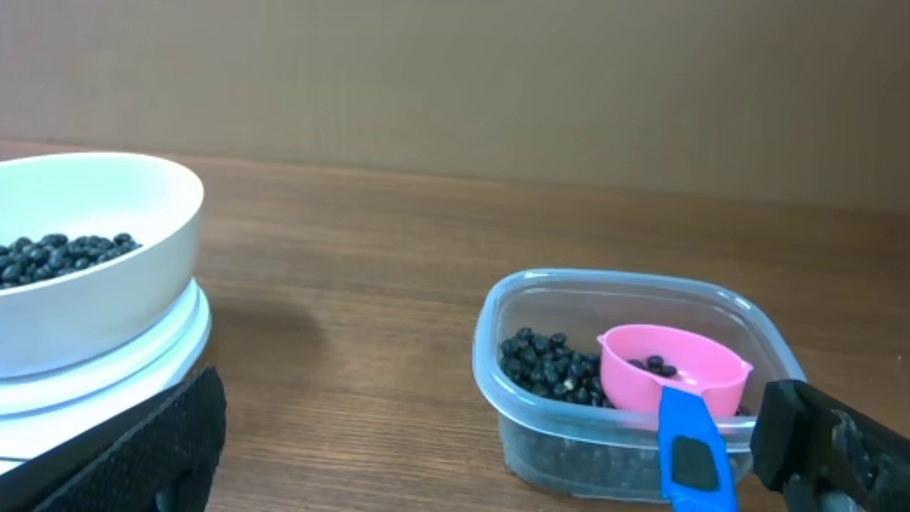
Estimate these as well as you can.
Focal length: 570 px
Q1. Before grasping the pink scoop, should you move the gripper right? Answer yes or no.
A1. yes

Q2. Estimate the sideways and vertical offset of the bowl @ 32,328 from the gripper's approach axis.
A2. It's 21.2 cm left and 8.7 cm down.

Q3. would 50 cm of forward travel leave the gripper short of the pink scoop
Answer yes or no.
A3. no

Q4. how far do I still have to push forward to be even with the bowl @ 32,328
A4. Around 13.1 cm to go.

